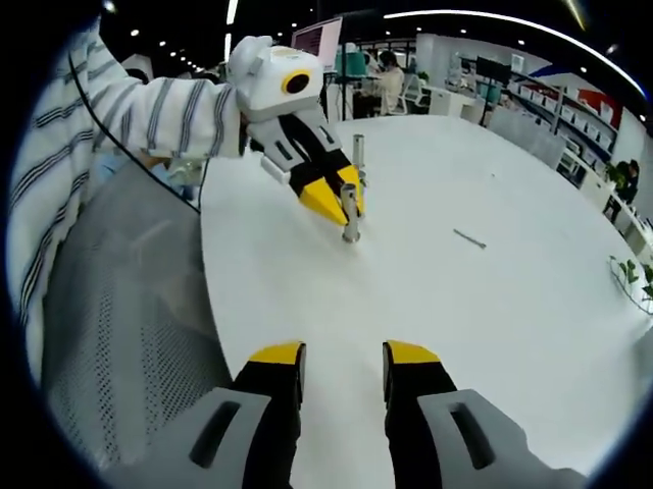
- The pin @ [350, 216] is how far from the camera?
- roughly 191 mm
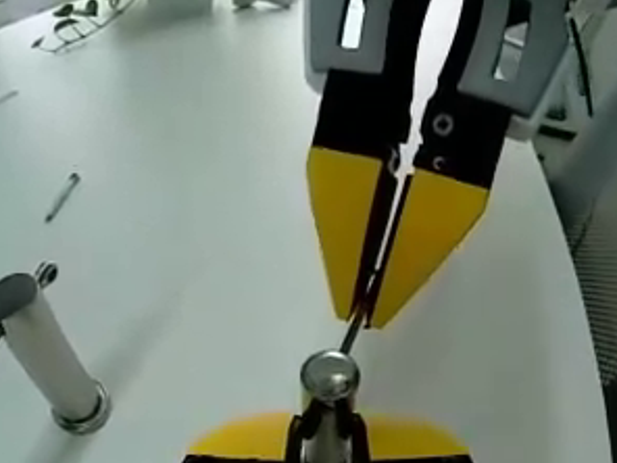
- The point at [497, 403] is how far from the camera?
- roughly 155 mm
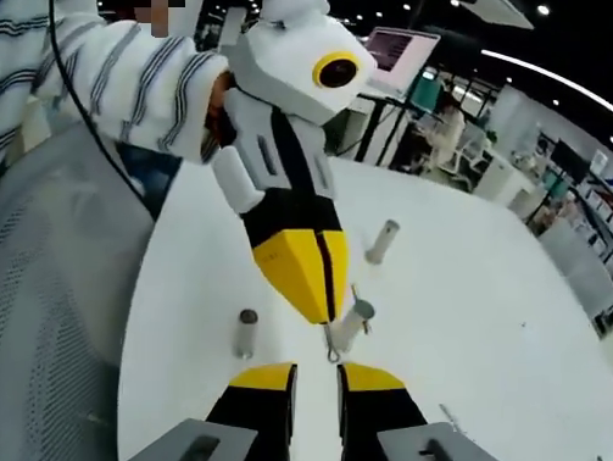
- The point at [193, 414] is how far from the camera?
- roughly 151 mm
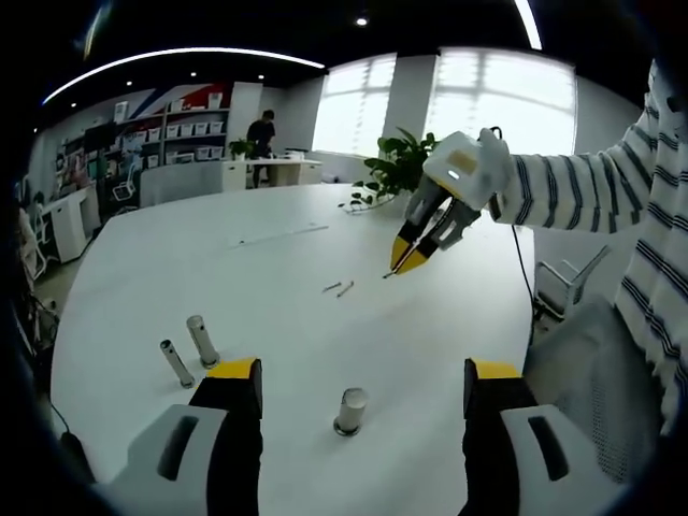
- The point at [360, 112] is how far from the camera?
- roughly 2942 mm
